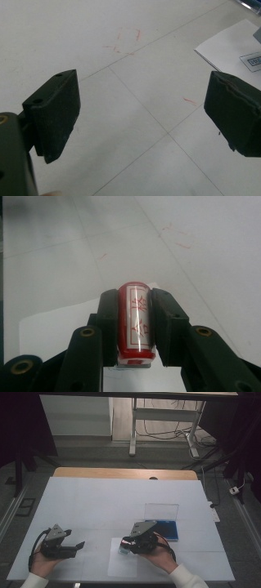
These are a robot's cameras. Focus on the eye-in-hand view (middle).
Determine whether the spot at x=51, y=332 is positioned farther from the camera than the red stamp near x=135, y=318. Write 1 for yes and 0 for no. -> 1
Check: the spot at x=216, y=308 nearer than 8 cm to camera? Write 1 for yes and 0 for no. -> 0
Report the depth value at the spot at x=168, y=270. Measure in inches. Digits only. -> 8.1
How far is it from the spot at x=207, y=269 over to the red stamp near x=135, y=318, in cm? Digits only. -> 16.3
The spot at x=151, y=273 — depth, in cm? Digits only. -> 20.3
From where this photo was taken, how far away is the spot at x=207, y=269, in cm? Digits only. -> 20.9
